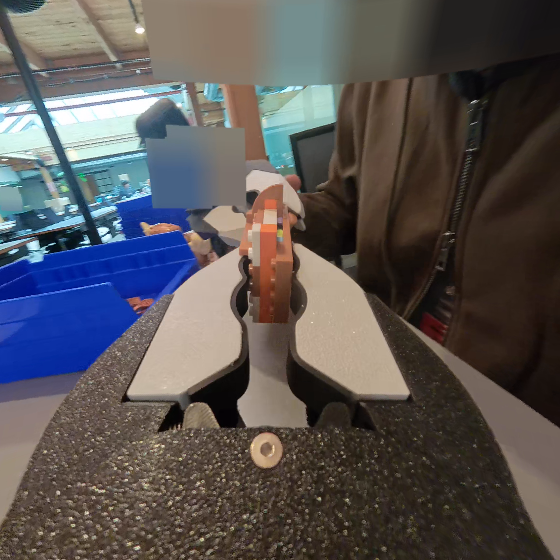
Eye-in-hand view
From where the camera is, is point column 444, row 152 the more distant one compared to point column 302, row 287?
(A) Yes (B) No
A
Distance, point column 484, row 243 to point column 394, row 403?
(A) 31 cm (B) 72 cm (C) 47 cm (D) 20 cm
D
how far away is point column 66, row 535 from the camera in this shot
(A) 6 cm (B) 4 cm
B
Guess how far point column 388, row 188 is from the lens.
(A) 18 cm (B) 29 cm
B
